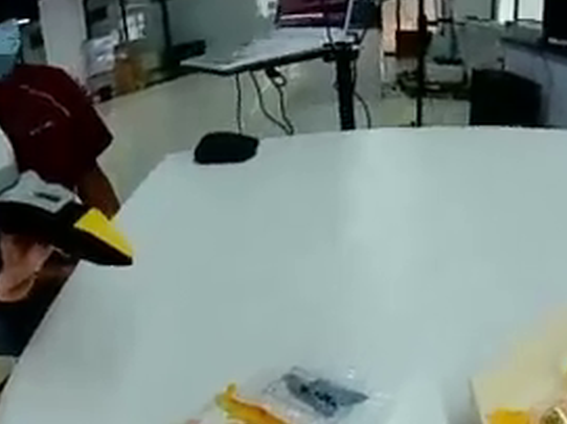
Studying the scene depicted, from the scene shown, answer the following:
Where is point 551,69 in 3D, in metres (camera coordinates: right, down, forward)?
(1.383, -0.845, 2.000)

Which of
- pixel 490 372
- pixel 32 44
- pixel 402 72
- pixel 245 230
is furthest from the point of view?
pixel 32 44

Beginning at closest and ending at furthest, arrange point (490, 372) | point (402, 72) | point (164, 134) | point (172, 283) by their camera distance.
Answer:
1. point (490, 372)
2. point (172, 283)
3. point (164, 134)
4. point (402, 72)

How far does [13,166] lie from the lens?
29.1cm

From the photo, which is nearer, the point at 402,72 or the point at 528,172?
the point at 528,172

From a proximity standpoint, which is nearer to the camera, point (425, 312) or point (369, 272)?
point (425, 312)

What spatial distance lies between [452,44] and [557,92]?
227.7cm

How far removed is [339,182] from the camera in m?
0.501

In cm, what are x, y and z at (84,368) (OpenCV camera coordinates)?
(-14.9, 10.5, 28.5)

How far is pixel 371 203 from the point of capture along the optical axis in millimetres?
443

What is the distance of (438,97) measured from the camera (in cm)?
378.4

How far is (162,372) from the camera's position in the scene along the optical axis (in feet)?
0.889

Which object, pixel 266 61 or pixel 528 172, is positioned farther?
pixel 266 61

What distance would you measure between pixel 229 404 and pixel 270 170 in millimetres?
376

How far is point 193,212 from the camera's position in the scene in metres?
0.485

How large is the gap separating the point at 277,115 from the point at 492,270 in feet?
11.407

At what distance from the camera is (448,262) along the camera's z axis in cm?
33.4

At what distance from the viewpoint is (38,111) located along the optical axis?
776 mm

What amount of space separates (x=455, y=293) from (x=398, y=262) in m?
0.058

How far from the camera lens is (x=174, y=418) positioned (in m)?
0.235

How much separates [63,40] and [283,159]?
5938mm

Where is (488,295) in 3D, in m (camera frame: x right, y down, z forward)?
(0.147, 0.058, 0.290)

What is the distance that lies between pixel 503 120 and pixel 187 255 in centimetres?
247.9
